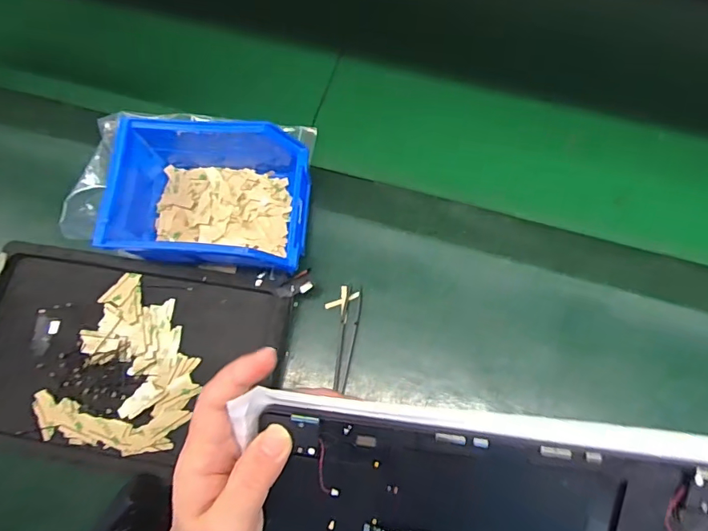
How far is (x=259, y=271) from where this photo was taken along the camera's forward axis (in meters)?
0.42

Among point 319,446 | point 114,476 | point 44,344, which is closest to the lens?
point 319,446

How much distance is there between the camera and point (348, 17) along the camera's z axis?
3.199 ft

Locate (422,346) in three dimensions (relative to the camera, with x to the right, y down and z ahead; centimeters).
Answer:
(5.5, 6.4, 38.5)

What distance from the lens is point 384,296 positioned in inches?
15.80

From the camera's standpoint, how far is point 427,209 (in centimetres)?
42.0

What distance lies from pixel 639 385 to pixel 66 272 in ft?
1.54

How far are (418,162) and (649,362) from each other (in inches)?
10.00

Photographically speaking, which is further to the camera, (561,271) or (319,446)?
(561,271)

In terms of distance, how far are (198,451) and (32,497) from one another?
0.755 feet

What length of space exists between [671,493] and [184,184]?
1.348 feet

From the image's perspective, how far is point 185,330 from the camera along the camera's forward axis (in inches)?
15.80

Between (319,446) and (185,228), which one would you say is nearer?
(319,446)

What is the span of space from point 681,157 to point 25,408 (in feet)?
1.95

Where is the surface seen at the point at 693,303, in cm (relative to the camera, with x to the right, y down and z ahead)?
(27.0, 3.0, 38.0)

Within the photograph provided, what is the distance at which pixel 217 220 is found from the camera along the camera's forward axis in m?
0.42

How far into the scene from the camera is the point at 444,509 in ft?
0.82

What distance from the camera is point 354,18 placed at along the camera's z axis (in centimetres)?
97.3

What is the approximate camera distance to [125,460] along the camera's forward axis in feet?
1.22

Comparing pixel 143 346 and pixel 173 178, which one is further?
pixel 173 178

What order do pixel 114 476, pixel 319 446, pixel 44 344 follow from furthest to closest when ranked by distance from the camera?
pixel 44 344, pixel 114 476, pixel 319 446

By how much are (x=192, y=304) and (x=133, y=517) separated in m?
0.16

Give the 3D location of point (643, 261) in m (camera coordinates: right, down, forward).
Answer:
(0.236, -0.003, 0.392)
